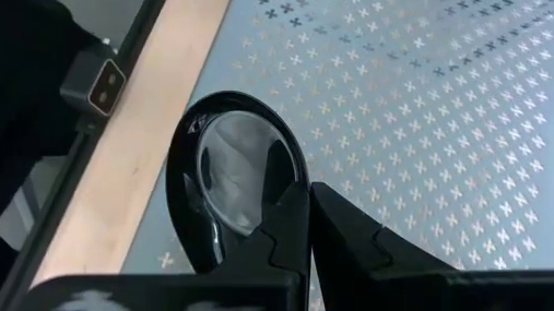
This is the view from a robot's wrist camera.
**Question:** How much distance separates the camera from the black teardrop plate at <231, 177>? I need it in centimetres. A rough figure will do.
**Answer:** 14 cm

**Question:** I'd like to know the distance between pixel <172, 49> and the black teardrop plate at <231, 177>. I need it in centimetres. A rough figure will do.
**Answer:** 27 cm

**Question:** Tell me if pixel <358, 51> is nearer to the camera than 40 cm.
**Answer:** Yes

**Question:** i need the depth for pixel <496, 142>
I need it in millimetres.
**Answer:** 216 mm

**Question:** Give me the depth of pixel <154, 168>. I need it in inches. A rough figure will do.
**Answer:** 14 in

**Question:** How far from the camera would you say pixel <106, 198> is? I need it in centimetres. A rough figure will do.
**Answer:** 33 cm

